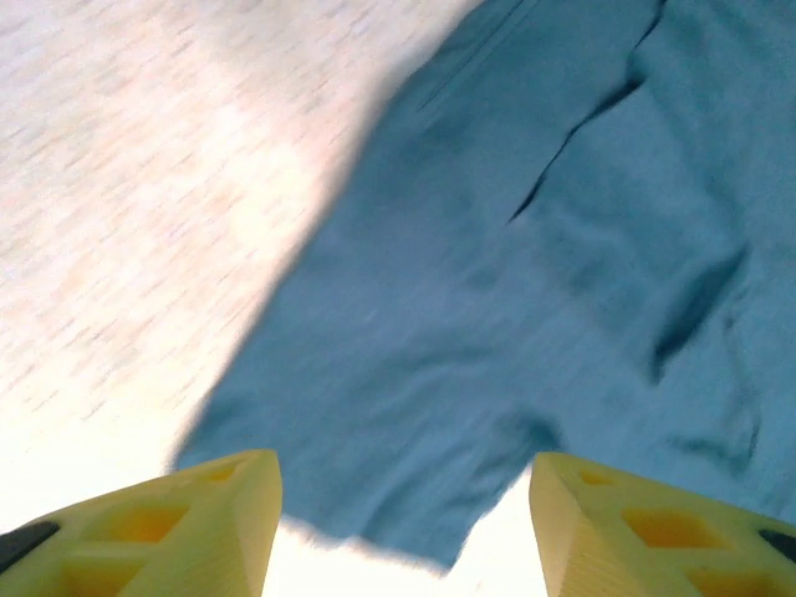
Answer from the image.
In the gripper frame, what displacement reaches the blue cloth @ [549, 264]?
Right 8.2 centimetres, down 3.7 centimetres, forward 19.1 centimetres.
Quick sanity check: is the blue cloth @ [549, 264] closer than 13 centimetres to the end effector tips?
No.
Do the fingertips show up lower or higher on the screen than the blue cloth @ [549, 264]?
Lower.
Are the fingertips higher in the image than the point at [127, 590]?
Yes.
